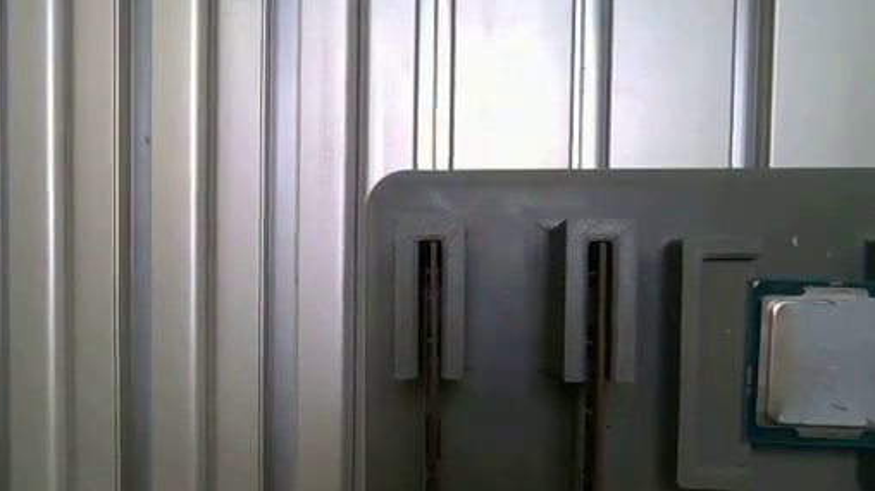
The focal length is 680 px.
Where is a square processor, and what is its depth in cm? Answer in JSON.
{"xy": [831, 345], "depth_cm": 14.9}
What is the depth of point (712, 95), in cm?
16.6
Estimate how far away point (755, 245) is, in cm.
15.1
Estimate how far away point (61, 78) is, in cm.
17.9
